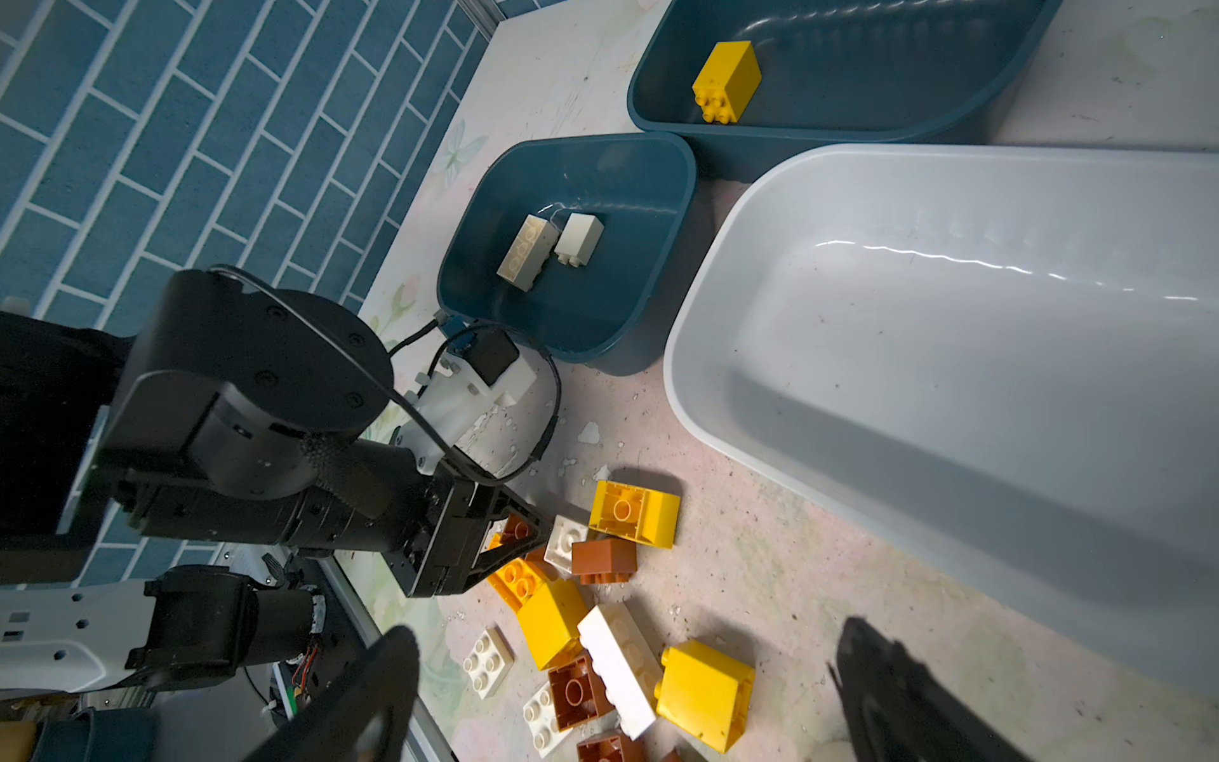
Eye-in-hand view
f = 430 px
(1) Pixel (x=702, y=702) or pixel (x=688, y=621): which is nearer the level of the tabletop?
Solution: pixel (x=688, y=621)
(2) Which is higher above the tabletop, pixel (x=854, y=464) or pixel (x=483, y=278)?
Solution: pixel (x=483, y=278)
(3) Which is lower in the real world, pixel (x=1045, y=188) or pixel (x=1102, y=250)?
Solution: pixel (x=1102, y=250)
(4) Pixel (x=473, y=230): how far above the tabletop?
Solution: around 5.4 centimeters
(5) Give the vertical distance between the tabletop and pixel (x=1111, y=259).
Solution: around 1.8 centimeters
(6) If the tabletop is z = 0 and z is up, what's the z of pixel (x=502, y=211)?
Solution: around 3.7 centimeters
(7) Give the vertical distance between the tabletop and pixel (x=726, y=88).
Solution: around 3.6 centimeters
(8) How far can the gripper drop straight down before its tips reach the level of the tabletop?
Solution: around 17.8 centimeters
